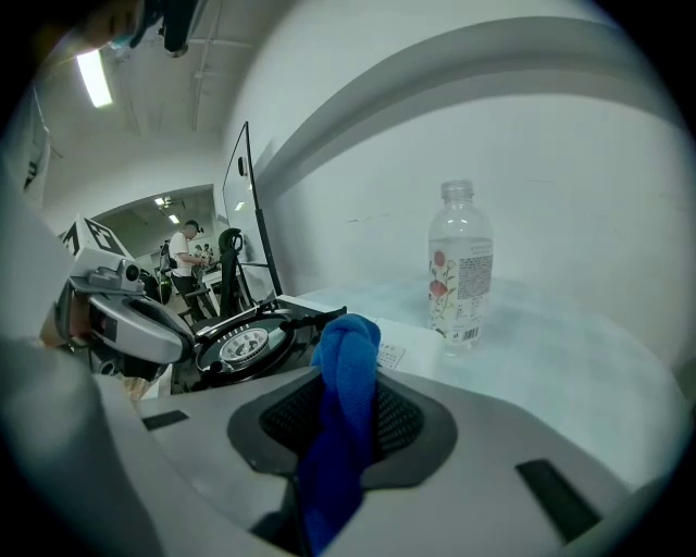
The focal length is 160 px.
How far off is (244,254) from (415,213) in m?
1.381

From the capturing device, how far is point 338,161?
0.695m

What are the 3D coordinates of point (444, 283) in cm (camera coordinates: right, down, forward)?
(12.1, 0.0, 18.8)

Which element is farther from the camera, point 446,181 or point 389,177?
point 389,177

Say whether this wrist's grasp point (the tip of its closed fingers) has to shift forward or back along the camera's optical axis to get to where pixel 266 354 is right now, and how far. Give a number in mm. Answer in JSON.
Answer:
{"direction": "forward", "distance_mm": 43}

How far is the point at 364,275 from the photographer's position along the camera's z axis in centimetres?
82.2

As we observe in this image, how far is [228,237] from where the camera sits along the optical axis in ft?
3.194

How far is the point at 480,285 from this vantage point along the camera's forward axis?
0.169 m

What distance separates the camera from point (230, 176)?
1065 mm

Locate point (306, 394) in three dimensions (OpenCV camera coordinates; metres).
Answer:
(-0.022, 0.060, 0.077)

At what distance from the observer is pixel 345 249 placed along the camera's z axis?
86.5 centimetres

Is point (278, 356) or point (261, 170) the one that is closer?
point (278, 356)

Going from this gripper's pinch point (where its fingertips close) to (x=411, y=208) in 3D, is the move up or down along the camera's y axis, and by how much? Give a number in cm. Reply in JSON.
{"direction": "up", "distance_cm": 32.9}

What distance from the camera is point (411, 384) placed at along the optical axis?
0.072 meters

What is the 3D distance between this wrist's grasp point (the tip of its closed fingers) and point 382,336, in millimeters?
68

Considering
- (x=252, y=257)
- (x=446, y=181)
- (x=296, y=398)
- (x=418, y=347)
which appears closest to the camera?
(x=296, y=398)

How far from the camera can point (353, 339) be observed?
89 millimetres

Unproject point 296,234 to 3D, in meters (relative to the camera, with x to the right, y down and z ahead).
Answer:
(-0.380, -0.362, 1.163)

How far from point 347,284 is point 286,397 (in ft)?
1.761

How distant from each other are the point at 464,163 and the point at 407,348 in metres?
0.575

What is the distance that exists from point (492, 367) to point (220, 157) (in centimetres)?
342.6

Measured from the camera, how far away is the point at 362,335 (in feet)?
0.308

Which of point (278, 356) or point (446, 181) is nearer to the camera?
point (278, 356)

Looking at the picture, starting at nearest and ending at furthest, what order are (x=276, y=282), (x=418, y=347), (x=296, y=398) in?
(x=296, y=398)
(x=418, y=347)
(x=276, y=282)

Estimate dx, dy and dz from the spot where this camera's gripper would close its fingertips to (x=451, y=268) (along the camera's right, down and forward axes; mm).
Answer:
(129, -71, 66)

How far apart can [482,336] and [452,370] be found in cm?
10.1

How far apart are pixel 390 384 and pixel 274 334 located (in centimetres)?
16.9
